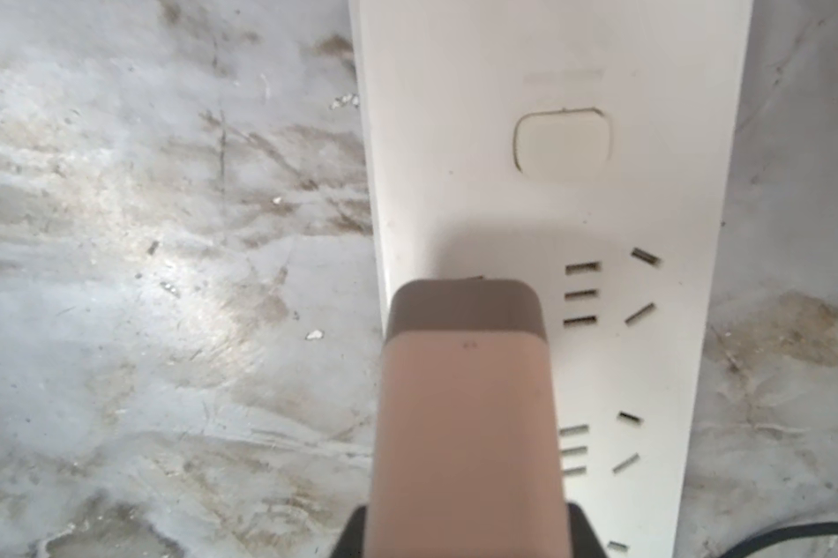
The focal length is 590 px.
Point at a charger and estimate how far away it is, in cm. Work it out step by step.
Location: (464, 407)
Endpoints: (372, 480), (559, 478)
Size in the image = √((559 − 372)² + (480 − 478)²) = 187 px
True size ≈ 2.3 cm
Depth = focal length × true size / size in the image = 590 × 2.3 / 187 = 7.3 cm
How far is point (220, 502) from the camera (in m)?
0.170
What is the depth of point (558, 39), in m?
0.104
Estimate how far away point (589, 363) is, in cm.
13.3
